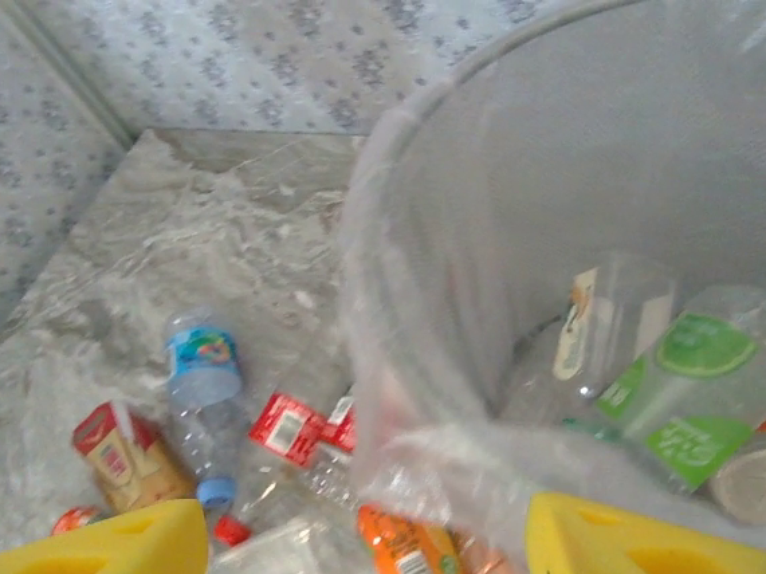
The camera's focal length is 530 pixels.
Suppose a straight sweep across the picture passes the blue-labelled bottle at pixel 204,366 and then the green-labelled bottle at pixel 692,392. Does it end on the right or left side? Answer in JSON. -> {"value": "right"}
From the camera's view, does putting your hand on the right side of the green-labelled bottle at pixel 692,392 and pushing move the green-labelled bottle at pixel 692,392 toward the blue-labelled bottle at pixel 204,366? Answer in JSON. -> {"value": "yes"}
